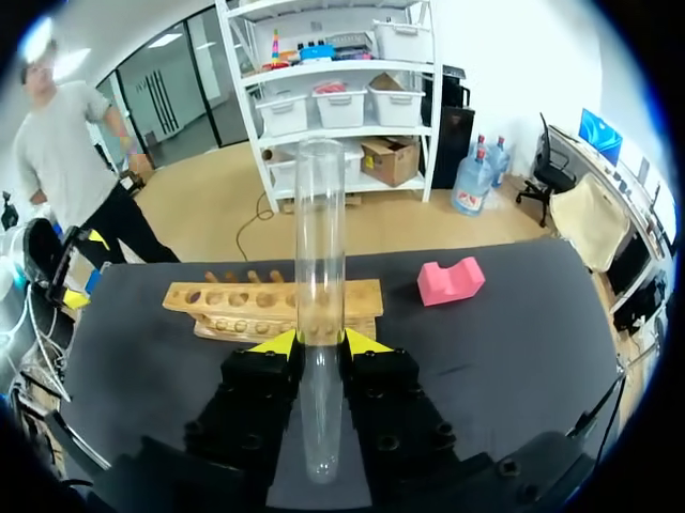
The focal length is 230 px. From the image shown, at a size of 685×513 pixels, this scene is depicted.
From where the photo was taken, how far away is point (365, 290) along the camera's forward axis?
198 millimetres

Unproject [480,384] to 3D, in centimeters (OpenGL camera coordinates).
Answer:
(17.9, -16.0, -18.5)

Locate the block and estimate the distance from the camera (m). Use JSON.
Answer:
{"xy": [450, 280], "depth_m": 0.262}

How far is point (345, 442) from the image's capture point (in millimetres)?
169

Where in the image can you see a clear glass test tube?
(319, 268)

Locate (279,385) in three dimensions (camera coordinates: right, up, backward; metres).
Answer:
(-0.017, -0.048, -0.068)

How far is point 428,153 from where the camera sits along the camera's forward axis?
1305 millimetres

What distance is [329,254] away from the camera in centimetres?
9.6

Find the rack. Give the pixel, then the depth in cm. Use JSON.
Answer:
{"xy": [269, 305], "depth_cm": 19.8}

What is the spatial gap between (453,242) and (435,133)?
70.7 centimetres

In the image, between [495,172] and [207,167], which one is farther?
[207,167]

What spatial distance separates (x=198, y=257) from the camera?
147.8cm

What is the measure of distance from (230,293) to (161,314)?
8.15 inches

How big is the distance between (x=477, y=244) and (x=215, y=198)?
7.367ft

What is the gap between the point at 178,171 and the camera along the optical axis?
8.854 ft

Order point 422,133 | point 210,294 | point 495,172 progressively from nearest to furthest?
point 210,294 < point 422,133 < point 495,172

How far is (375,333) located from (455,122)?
162.6 centimetres

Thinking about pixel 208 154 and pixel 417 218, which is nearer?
pixel 417 218

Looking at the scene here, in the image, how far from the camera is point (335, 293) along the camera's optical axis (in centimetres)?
9.7

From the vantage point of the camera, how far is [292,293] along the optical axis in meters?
0.20
